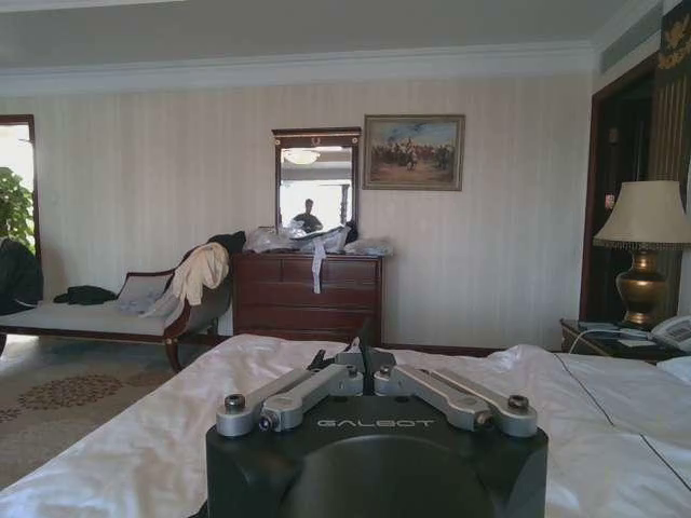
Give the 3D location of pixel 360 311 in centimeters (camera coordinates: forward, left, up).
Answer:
(317.2, -14.7, -36.5)

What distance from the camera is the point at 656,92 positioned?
2.37 metres

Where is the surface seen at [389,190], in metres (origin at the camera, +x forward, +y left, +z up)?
(3.556, -0.410, 0.606)

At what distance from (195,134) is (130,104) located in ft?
2.32

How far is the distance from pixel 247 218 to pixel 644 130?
124.63 inches

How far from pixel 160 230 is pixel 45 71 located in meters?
1.83

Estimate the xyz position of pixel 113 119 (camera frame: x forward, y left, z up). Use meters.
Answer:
(3.880, 2.094, 1.329)

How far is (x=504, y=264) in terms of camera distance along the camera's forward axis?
3.47 m

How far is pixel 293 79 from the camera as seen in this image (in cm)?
359.5

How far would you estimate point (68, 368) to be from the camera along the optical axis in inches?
125.82

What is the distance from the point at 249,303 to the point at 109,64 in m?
2.55

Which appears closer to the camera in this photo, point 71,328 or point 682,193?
point 682,193

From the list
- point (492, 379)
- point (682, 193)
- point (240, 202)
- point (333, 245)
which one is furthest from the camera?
point (240, 202)

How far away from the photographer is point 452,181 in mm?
3464

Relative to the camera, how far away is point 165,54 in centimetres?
352.0

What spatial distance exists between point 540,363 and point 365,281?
6.198ft

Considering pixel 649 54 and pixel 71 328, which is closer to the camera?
pixel 649 54

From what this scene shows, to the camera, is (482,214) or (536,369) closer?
(536,369)

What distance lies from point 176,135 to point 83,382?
2.19 m

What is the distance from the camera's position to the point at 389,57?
3.46 m

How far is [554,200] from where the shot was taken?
3.37m

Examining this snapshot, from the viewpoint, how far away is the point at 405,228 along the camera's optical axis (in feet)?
11.70

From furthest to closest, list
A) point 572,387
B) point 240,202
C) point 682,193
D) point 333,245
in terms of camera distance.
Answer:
point 240,202
point 333,245
point 682,193
point 572,387
